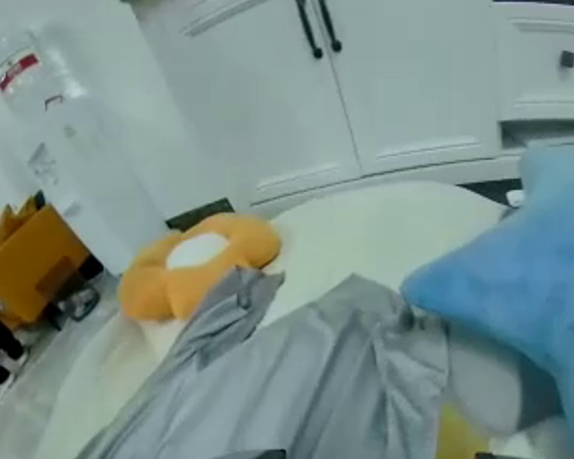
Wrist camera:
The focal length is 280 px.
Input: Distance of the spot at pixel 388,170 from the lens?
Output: Looks like 60.8 centimeters.
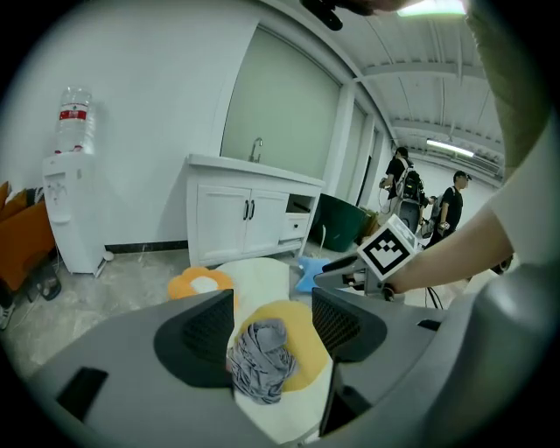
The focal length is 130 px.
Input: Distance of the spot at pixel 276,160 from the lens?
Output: Looks like 141.2 centimeters.
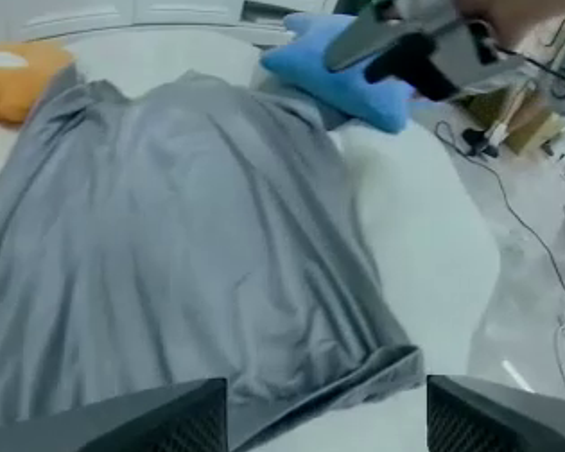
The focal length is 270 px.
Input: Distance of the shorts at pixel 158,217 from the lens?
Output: Looks like 20.7 centimeters.
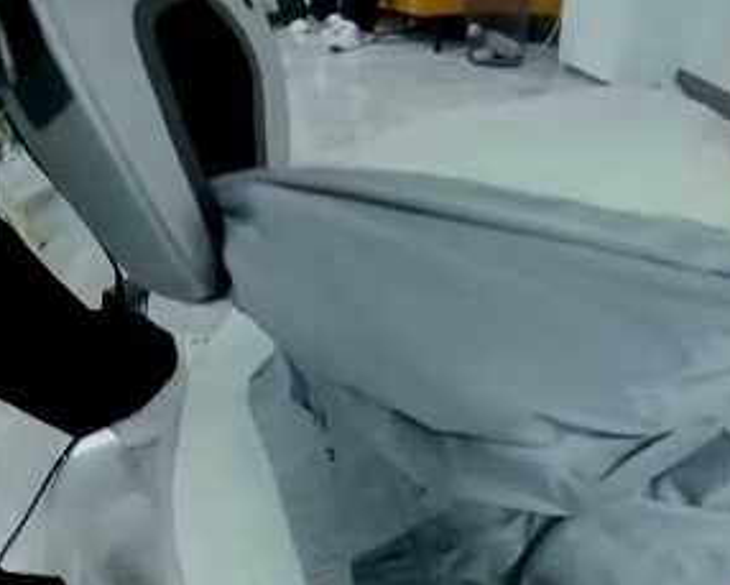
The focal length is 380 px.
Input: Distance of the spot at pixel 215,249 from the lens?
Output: Looks like 10.5 centimeters.
